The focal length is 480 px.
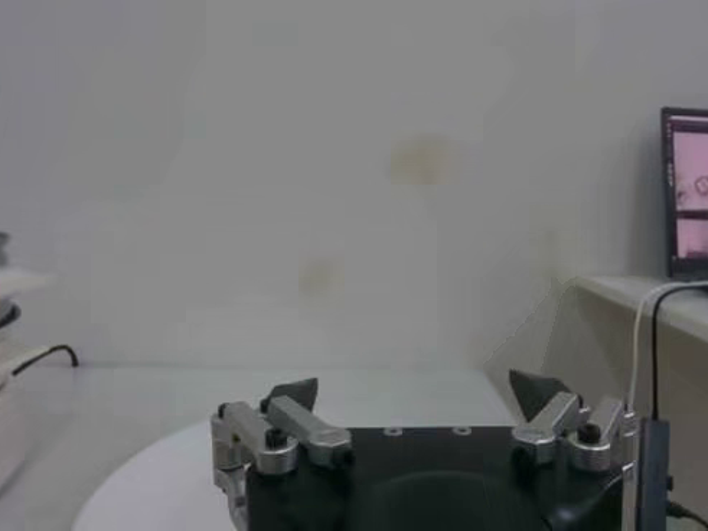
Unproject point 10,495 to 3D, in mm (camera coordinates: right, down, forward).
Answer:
(-300, 202, 443)

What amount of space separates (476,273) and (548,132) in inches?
9.32

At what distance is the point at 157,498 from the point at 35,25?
0.65 m

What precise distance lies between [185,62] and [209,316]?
1.198ft

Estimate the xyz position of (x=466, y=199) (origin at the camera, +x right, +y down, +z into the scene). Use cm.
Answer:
(17.0, -9.8, 70.9)

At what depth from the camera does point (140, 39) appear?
2.274 ft

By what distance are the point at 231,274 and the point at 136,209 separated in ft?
0.54

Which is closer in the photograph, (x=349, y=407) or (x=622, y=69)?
(x=349, y=407)

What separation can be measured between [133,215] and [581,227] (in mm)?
672

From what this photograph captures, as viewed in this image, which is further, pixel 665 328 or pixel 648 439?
pixel 665 328

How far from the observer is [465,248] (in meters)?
0.72

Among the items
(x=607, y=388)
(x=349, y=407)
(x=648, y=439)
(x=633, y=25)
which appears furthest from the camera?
(x=607, y=388)

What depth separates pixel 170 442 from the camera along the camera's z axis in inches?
18.93

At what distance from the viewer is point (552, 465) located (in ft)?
0.47

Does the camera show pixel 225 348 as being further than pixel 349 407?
Yes

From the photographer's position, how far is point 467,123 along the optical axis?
69.3 centimetres

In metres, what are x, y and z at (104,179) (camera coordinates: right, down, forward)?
(-0.357, -0.123, 0.719)

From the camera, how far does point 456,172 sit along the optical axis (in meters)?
0.70

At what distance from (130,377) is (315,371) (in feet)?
0.86

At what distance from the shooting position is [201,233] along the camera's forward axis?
72.5cm

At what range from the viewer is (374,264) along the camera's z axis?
726mm

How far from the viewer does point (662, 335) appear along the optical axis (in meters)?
0.69

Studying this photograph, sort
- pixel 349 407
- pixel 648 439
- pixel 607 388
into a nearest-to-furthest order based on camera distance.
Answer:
pixel 648 439 < pixel 349 407 < pixel 607 388
